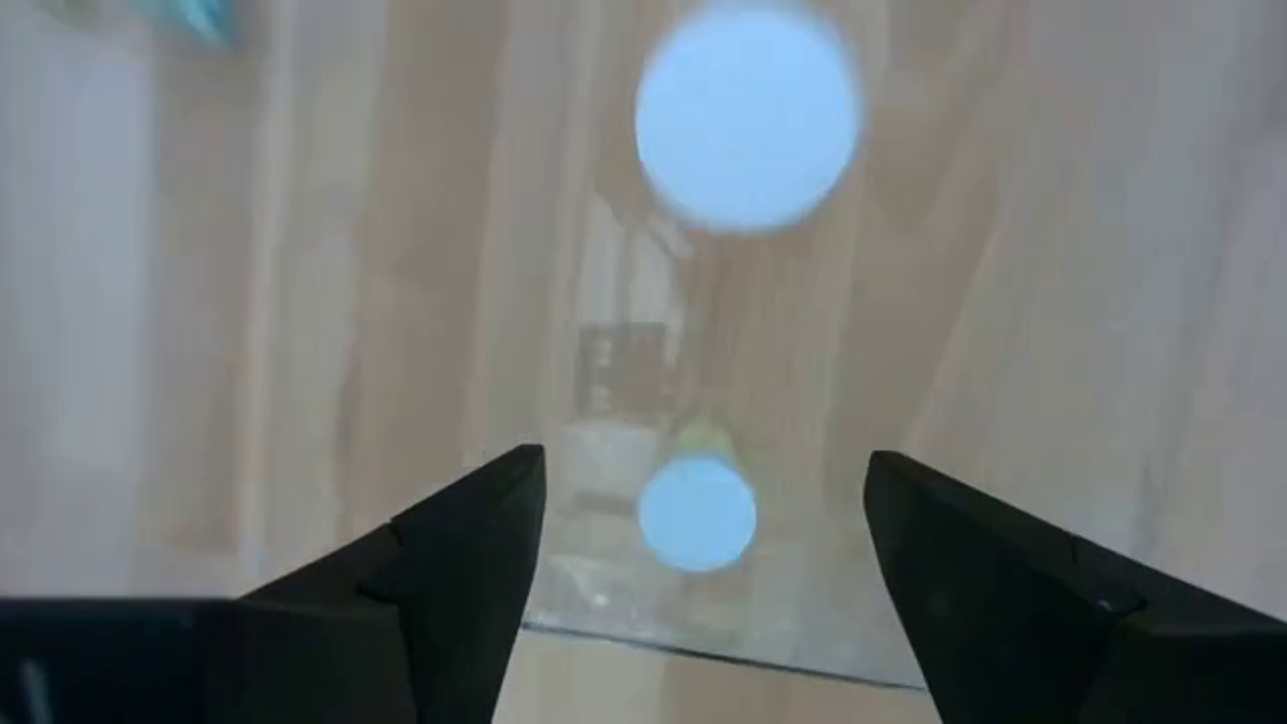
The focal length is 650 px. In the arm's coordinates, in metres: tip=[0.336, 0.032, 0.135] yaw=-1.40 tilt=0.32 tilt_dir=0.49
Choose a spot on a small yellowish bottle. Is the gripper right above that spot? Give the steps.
Small yellowish bottle: pixel (700, 509)
Spot straight below the gripper: (712, 449)
Gap right in the picture ≈ -0.002 m
Gap up in the picture ≈ -0.014 m
Picture right, in the arm's axes = (cos(yaw), sin(yaw)) = (cos(-1.40), sin(-1.40)) = (0.170, -0.985)
Picture up, in the arm's axes = (-sin(yaw), cos(yaw)) = (0.985, 0.170)
Move = gap right × picture right + gap up × picture up = -0.002 × (0.170, -0.985) + (-0.014) × (0.985, 0.170) = (-0.014, 0.000) m
Goal = tip + move = (0.336, 0.032) + (-0.014, 0.000) = (0.322, 0.032) m
Distance to move = √((-0.014)² + 0.000²) = 0.014 m
Lined up (within 0.02 m)? 0.014 < 0.02, so yes
